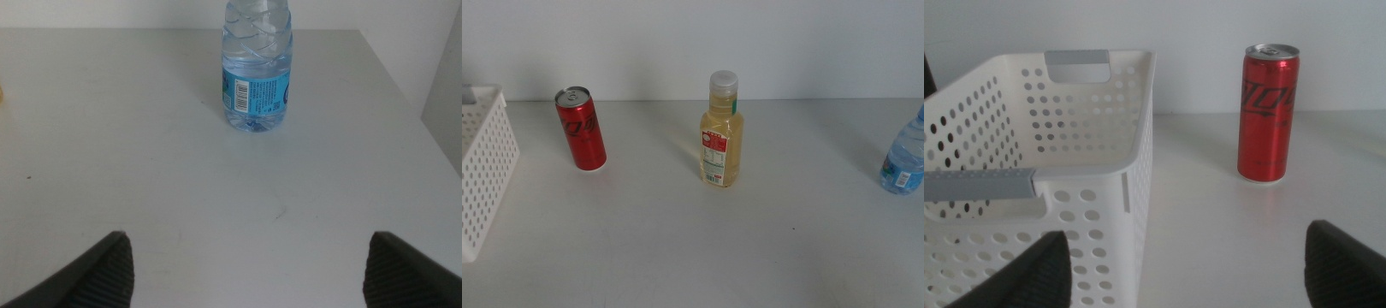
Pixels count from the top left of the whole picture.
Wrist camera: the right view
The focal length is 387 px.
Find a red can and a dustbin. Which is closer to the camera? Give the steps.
Red can: at (1267, 113), depth ≈ 40.1 cm
Dustbin: at (1076, 128), depth ≈ 48.3 cm
Comparison: 40.1 < 48.3
Closer to the camera: red can
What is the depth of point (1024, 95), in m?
0.46
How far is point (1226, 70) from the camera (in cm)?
61.3
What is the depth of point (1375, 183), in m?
0.44
